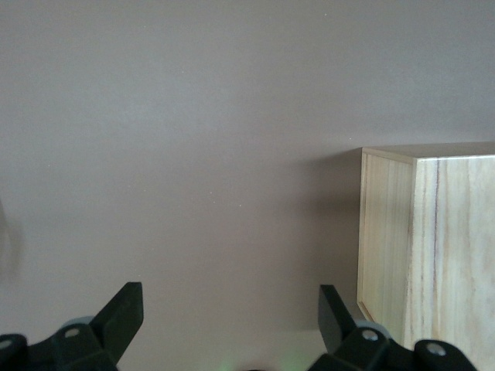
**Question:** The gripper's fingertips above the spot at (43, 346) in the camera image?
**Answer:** yes

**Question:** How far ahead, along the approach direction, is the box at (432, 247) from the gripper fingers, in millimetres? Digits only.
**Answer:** 246

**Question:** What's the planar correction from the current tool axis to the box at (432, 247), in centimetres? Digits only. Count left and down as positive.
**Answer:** -26, 4

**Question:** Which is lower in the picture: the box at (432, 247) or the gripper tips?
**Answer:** the gripper tips

